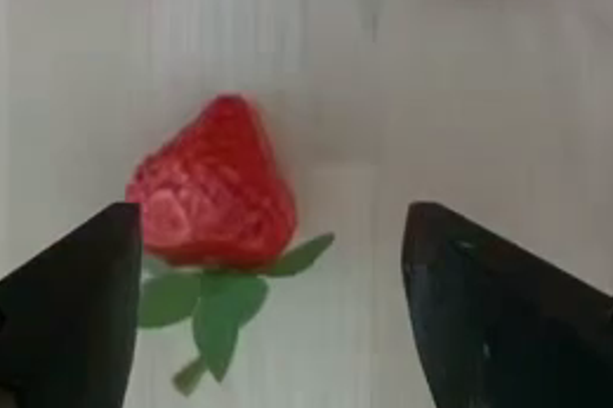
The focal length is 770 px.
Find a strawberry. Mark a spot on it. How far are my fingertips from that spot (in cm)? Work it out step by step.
Where the fingertips would meet: at (278, 240), depth ~ 11.0 cm
Strawberry: at (208, 189), depth ~ 12.9 cm
Ahead = object depth - fingertip depth = 12.9 - 11.0 = 1.9 cm
Right of the fingertips ~ -1.0 cm
Down from the fingertips ~ -0.5 cm
Total distance = sqrt(ahead**2 + right**2 + down**2) = sqrt(1.9**2 + (-1.0)**2 + (-0.5)**2) = 2.2 cm
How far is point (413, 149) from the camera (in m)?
0.150
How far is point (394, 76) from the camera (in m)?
0.150
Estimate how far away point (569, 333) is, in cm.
6.7
